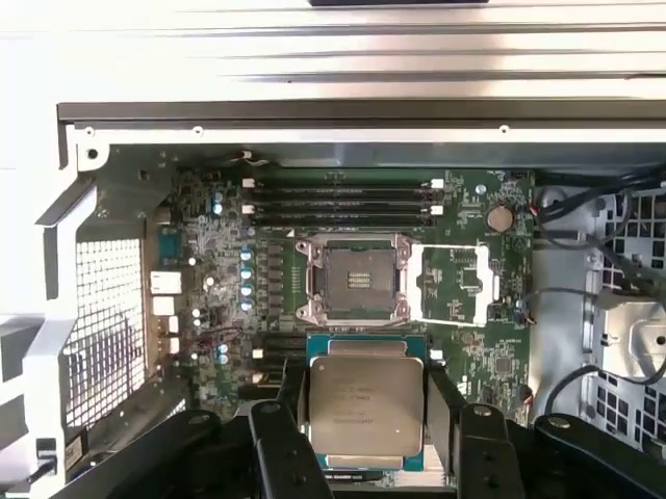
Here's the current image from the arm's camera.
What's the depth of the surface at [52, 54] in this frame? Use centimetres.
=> Around 18.3 cm.
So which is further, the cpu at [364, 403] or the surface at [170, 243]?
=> The surface at [170, 243] is farther.
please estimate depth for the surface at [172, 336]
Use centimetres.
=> Roughly 33.0 cm from the viewpoint.
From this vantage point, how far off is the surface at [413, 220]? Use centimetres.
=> Its depth is about 33.5 cm.
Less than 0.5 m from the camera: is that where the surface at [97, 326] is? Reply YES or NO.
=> YES
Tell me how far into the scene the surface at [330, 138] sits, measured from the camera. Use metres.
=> 0.186 m from the camera.
